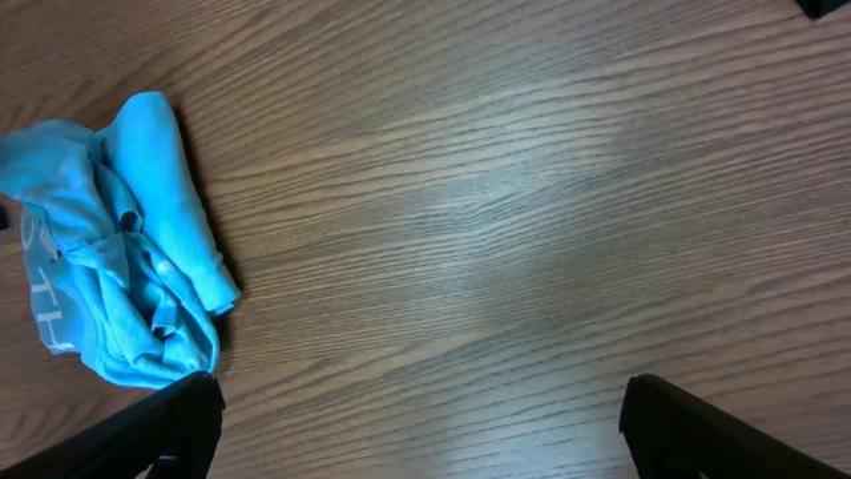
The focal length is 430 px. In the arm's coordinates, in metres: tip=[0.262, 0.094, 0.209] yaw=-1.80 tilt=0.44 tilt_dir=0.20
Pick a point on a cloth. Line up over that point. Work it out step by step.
Cloth: pixel (130, 284)
Where the gripper would land: (482, 277)
Error right in the image ~ -0.253 m
Error up in the image ~ -0.007 m
Image right, in the arm's axes = (cos(yaw), sin(yaw)) = (cos(-1.80), sin(-1.80)) = (-0.227, -0.974)
Image up, in the arm's axes = (-sin(yaw), cos(yaw)) = (0.974, -0.227)
Move = error right * image right + error up * image up = -0.253 * (-0.227, -0.974) + (-0.007) * (0.974, -0.227) = (0.051, 0.248) m
Goal = tip + move = (0.262, 0.094) + (0.051, 0.248) = (0.313, 0.342) m
Distance to move = sqrt(0.051**2 + 0.248**2) = 0.253 m
Already lined up (within 0.02 m)? 0.253 >= 0.02, so no
